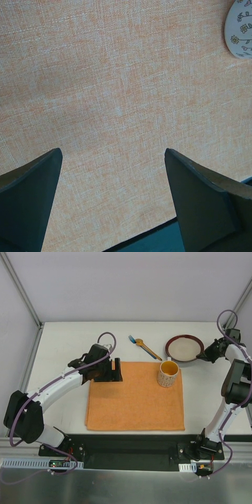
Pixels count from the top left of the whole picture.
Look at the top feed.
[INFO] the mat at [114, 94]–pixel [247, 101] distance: 9 inches
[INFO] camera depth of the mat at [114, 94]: 10 inches
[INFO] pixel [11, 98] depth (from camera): 8 inches
